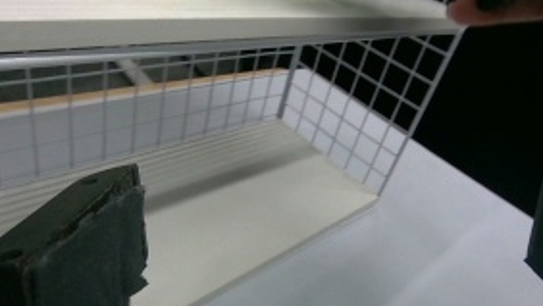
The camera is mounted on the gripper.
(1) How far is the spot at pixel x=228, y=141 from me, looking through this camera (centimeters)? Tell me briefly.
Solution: From where the picture was taken, the spot at pixel x=228, y=141 is about 43.2cm away.
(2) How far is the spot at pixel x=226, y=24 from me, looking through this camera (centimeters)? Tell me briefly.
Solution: From where the picture was taken, the spot at pixel x=226, y=24 is about 16.3cm away.
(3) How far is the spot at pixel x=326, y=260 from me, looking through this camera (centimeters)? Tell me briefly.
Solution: From where the picture was taken, the spot at pixel x=326, y=260 is about 34.8cm away.
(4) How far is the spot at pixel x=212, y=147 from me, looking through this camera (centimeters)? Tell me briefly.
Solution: From where the picture was taken, the spot at pixel x=212, y=147 is about 41.7cm away.
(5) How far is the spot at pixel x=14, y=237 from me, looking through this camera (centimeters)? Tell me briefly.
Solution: From where the picture was taken, the spot at pixel x=14, y=237 is about 6.3cm away.
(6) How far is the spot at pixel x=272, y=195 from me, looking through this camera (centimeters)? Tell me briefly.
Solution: From where the picture was taken, the spot at pixel x=272, y=195 is about 38.0cm away.
